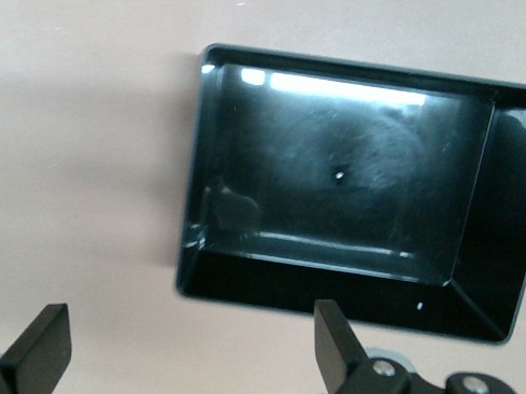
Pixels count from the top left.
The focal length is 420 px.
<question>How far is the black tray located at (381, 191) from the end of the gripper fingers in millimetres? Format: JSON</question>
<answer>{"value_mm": 360}</answer>
